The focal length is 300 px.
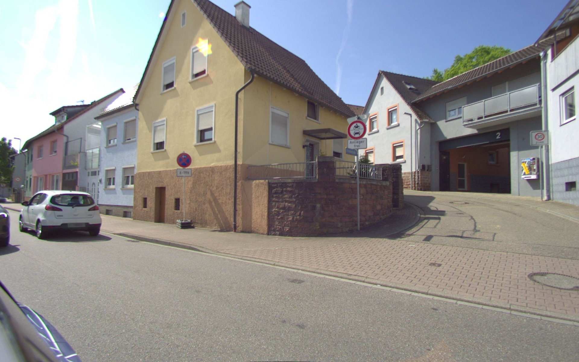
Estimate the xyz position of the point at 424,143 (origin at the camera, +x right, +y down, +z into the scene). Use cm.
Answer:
(951, -243, 2050)

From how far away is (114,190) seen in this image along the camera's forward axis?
17864 millimetres

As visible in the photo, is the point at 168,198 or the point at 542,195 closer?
the point at 168,198

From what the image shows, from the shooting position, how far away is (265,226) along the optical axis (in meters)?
9.67

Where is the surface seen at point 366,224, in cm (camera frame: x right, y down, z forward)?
(247, 131, 915)

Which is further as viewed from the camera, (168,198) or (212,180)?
(168,198)

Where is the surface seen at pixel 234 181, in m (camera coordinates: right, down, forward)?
(-1.80, 0.04, 10.75)

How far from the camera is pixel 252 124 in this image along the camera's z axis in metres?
10.9

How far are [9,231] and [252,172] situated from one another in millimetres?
9258

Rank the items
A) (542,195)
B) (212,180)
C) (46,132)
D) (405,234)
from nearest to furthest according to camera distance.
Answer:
(405,234), (212,180), (542,195), (46,132)

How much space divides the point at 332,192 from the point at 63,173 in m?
22.9

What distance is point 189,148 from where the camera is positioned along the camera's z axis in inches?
491

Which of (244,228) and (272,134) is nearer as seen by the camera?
(244,228)

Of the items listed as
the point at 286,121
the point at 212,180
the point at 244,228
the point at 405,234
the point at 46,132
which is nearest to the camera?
the point at 405,234

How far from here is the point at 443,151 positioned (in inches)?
807

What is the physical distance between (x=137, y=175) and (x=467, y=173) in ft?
71.9

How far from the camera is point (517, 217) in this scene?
971 centimetres

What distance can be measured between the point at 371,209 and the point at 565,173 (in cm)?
948

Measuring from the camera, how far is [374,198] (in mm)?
9569

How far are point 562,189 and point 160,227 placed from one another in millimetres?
16978

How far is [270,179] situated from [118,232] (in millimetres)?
5930

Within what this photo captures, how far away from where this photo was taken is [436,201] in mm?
14565

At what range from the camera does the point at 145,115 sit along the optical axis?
50.3 ft
